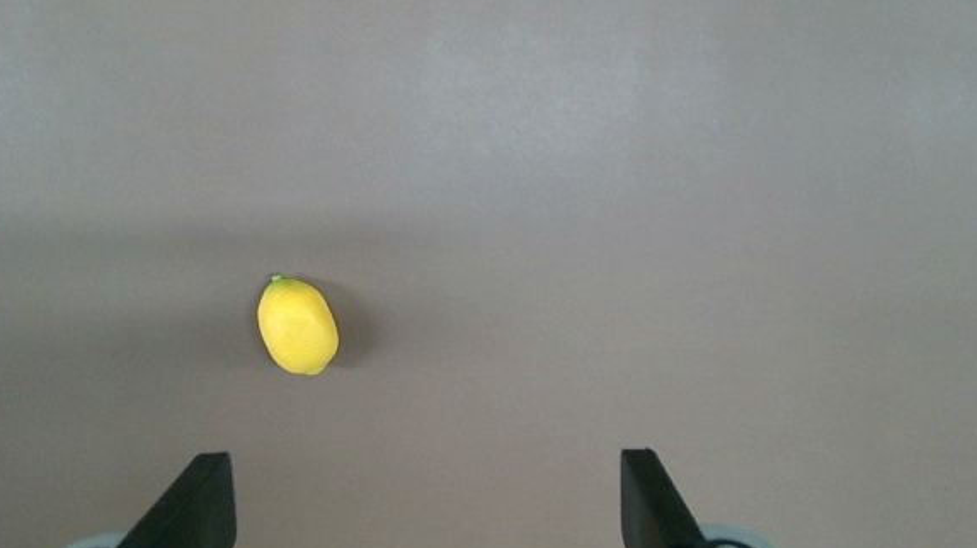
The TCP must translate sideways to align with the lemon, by 5.2 in to the left.
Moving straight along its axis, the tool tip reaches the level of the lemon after 15.0 in.
